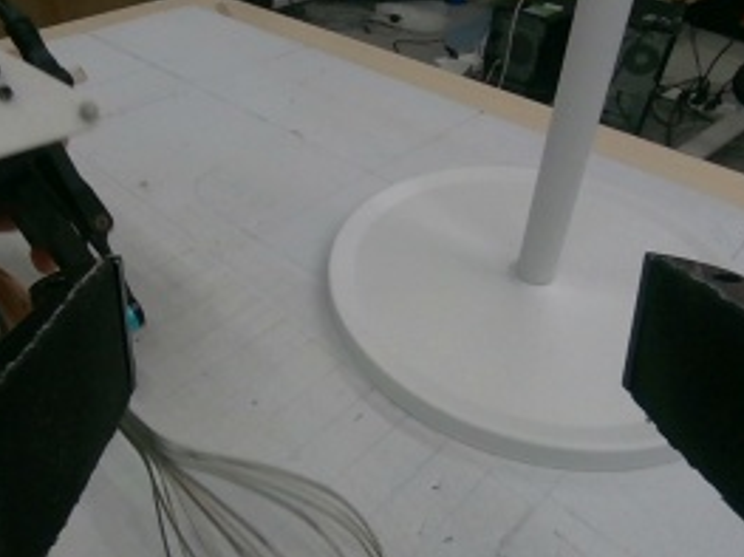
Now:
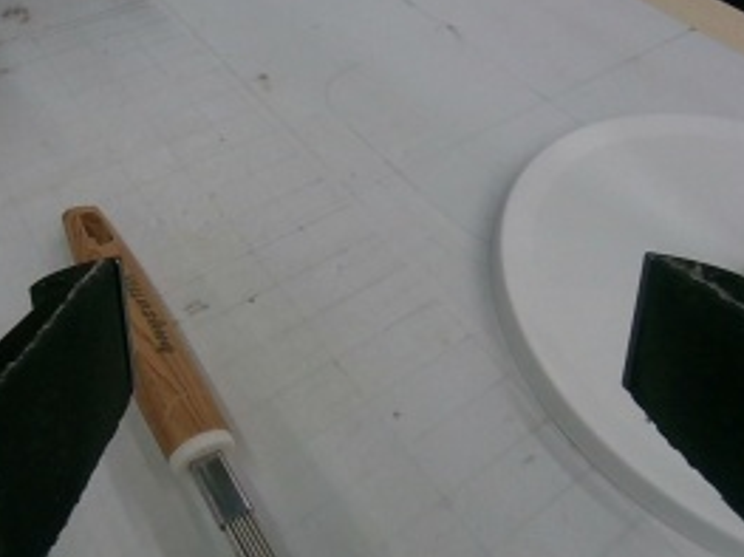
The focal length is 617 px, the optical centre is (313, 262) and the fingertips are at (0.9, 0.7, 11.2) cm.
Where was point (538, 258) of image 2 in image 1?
[359, 277]
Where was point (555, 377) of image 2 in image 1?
[374, 355]
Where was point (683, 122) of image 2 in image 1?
[470, 173]
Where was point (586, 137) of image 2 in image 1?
[397, 190]
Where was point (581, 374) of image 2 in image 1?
[397, 356]
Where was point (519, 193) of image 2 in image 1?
[343, 235]
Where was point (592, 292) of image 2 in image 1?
[403, 295]
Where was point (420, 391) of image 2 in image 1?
[272, 383]
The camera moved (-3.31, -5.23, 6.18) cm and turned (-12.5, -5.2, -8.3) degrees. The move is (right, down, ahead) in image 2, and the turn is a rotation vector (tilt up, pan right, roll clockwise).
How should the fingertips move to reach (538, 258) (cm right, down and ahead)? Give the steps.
Match in image 1: (359, 277)
Lens distortion: small
With the camera's turn undone = (359, 277) rotated by (12.5, 5.2, 8.3) degrees = (424, 152)
Shift in x = 424 - 538 = -114 px
Pixels from centre = 424 - 313 = 111 px
Depth = (focal length * move right - pixels from centre * move ahead) / shift = (617 * (-3.31) - 111 * 6.18) / (-114) = (-2042.27 - 685.98) / (-114) = -2728.25 / (-114) = 23.9 cm
Right of the camera = (x - centre x) * depth / focal length = (538 - 313) * 23.9 / 617 = 8.7 cm
Down from the camera = (y - centre y) * depth / focal length = (258 - 262) * 23.9 / 617 = -0.2 cm
Offset = (right, down, depth) - fingertips = (8.7, -0.2, 23.9) - (0.9, 0.7, 11.2) = (7.8, -0.9, 12.7) cm
Would the fingertips close on that exact spot? no
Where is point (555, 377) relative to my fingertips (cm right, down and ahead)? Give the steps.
Match in image 1: (374, 355)
Lens distortion: small
With the camera's turn undone = (374, 355) rotated by (12.5, 5.2, 8.3) degrees = (426, 232)
Shift in y = 232 - 377 = -145 px
Pixels from centre = 232 - 262 = -30 px
Depth = (focal length * move down - pixels from centre * move ahead) / shift = (617 * (-5.23) - (-30) * 6.18) / (-145) = (-3226.91 - (-185.4)) / (-145) = -3041.51 / (-145) = 21.0 cm
Right of the camera = (x - centre x) * depth / focal length = (555 - 313) * 21.0 / 617 = 8.2 cm
Down from the camera = (y - centre y) * depth / focal length = (377 - 262) * 21.0 / 617 = 3.9 cm
Offset = (right, down, depth) - fingertips = (8.2, 3.9, 21.0) - (0.9, 0.7, 11.2) = (7.3, 3.2, 9.8) cm
Would the fingertips close on that exact spot? no
